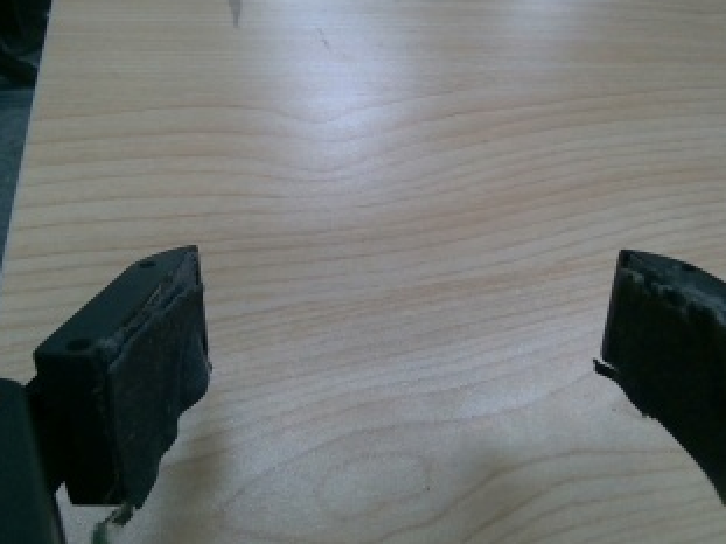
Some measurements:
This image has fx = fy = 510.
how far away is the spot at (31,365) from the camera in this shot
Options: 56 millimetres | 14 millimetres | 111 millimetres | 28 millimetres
111 millimetres
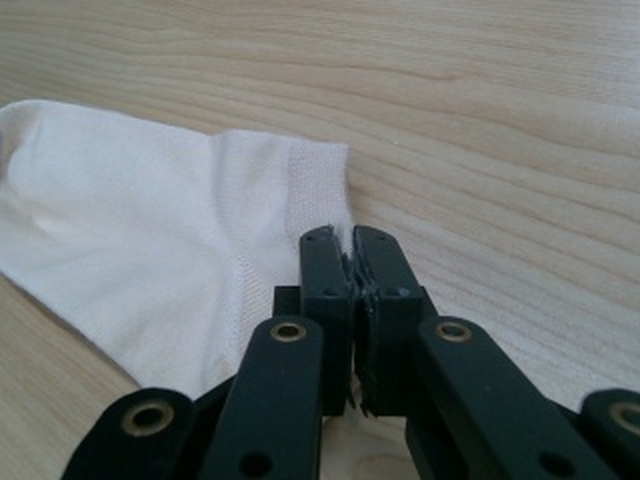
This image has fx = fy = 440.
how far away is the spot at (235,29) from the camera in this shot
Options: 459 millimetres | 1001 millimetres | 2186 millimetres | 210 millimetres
210 millimetres
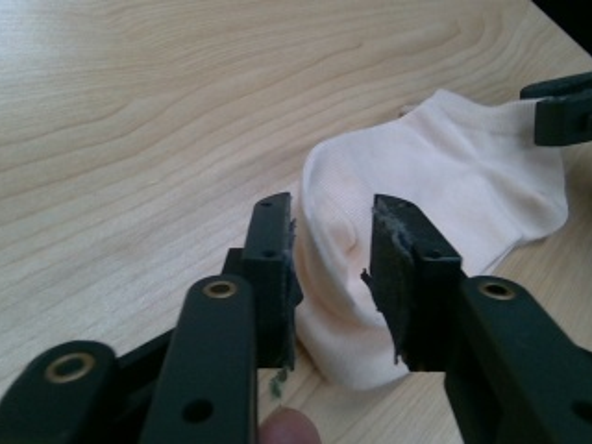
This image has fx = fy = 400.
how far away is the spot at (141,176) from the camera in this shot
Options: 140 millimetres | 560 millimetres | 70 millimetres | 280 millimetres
140 millimetres
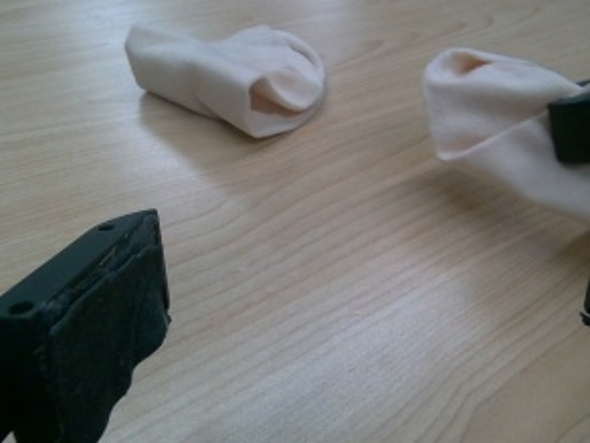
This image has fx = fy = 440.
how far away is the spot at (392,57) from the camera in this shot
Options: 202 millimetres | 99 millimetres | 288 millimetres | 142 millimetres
288 millimetres
